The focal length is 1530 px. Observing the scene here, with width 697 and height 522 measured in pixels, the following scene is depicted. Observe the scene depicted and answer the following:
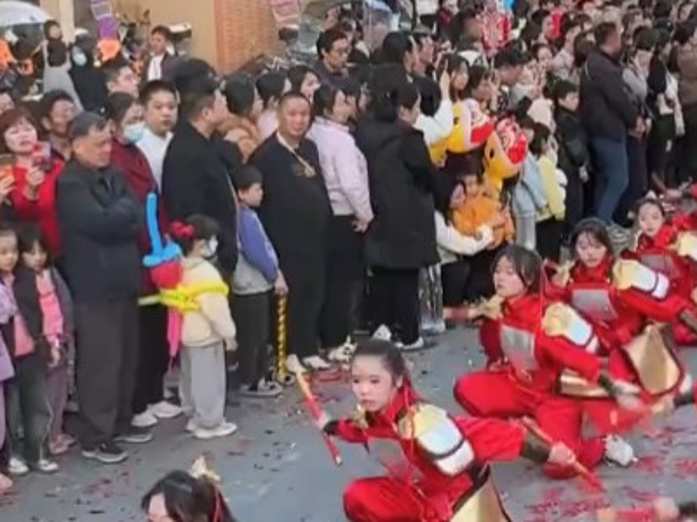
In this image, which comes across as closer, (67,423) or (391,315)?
(67,423)

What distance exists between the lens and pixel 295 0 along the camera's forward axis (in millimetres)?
17457

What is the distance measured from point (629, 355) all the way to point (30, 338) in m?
2.46

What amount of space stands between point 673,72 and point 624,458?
237 inches

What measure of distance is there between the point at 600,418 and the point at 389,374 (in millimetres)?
1681

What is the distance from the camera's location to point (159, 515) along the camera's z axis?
366 cm

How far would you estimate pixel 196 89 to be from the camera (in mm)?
6491

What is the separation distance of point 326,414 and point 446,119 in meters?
1.97

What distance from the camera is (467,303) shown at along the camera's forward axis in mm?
8386

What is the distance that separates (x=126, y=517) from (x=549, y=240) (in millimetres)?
4248

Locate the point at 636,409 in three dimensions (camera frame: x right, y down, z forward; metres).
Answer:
(1.16, 0.60, 6.07)

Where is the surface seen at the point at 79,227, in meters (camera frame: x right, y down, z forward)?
(-1.02, -0.13, 5.92)

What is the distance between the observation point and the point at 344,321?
7.53 meters

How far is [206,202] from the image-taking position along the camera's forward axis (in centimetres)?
641

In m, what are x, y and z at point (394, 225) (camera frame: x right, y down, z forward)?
(0.22, -0.17, 7.37)

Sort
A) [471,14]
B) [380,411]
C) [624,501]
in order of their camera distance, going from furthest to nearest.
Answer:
[471,14]
[624,501]
[380,411]

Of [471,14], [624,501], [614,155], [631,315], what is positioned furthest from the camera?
[471,14]

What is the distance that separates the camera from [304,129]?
23.0 feet

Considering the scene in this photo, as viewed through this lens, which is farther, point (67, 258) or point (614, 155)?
point (614, 155)

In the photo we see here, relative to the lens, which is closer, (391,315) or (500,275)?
(500,275)

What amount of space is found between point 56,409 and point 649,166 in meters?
6.09

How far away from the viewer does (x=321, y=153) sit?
283 inches

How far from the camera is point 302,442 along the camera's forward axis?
6.35 meters
